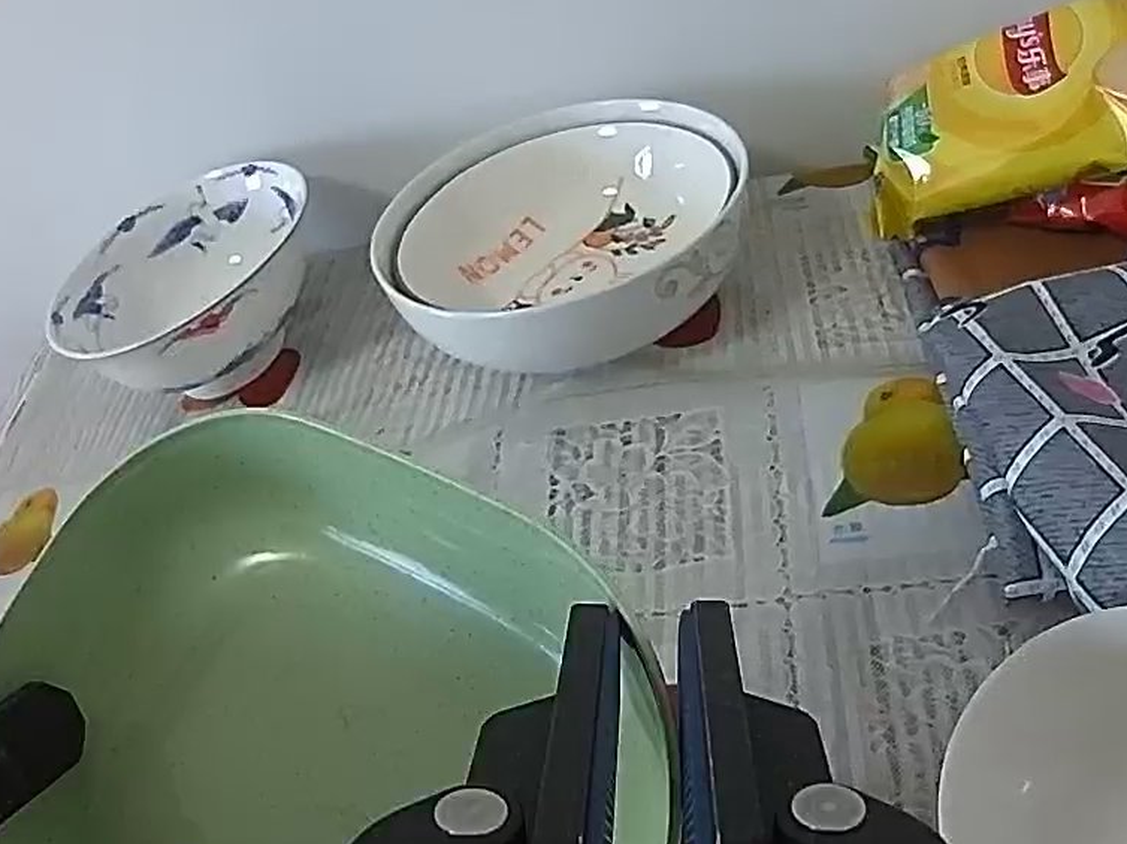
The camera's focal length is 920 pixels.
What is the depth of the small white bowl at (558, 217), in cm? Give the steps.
Actual size ≈ 18.2 cm
Opposite edges: (398, 279), (724, 152)
Size in pixels = √((724 − 398)² + (279 − 152)²) = 350 px
Depth = focal length × actual size / size in pixels = 920 × 18.2 / 350 = 47.8 cm
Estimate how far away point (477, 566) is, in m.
0.149
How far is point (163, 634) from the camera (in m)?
0.163
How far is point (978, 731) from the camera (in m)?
0.232
